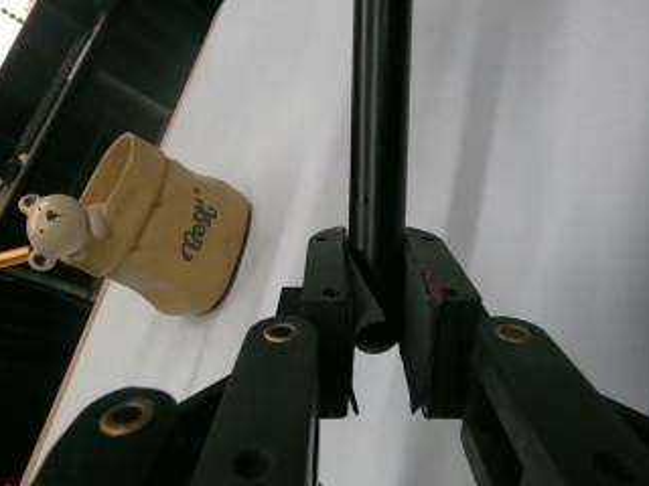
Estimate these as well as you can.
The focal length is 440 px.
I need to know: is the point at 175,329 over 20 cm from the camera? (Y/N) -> Y
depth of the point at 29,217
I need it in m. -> 0.196
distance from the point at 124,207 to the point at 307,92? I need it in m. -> 0.134
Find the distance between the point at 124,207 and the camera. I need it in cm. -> 21.1
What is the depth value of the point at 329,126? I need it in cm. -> 24.3
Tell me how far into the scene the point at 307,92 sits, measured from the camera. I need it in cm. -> 27.9
